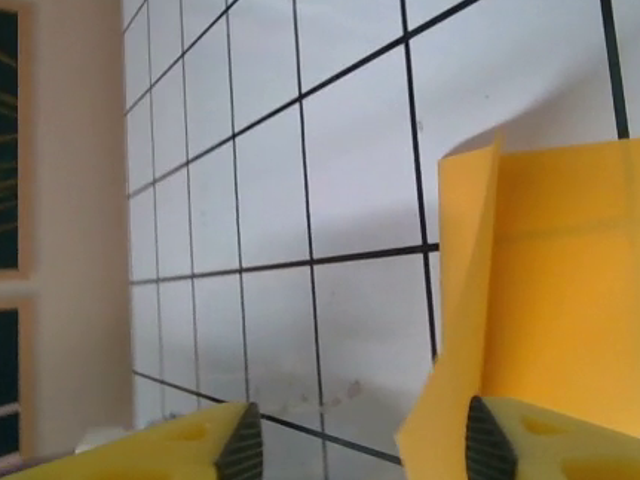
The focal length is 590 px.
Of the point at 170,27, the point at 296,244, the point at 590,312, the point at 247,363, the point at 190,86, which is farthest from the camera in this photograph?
the point at 170,27

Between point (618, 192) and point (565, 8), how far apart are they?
0.069 m

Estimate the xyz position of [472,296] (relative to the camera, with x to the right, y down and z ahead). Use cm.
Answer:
(6.0, 2.2, 22.7)

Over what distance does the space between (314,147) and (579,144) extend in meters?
0.177

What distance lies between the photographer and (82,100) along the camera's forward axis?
726mm

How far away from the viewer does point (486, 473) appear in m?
0.081

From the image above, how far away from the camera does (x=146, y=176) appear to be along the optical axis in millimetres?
639

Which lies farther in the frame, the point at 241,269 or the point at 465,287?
the point at 241,269

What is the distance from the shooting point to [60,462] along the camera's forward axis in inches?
2.91

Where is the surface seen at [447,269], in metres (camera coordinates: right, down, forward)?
(0.054, 0.013, 0.248)

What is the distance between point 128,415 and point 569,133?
652 millimetres

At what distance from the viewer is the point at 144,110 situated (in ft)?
2.104

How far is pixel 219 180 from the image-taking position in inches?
18.48

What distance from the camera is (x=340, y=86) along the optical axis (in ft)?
1.051

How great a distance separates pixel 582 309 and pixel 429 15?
0.476 feet

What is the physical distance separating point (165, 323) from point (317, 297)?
0.290 m

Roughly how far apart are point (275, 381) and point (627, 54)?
29.1 centimetres

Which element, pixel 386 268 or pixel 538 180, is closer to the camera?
pixel 538 180

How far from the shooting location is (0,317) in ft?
2.181

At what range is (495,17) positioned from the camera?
0.226m

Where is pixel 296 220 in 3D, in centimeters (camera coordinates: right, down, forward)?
(-1.4, -1.2, 36.6)

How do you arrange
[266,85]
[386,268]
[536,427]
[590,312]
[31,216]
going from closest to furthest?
[536,427] → [590,312] → [386,268] → [266,85] → [31,216]

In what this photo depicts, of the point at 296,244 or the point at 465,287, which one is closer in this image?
the point at 465,287
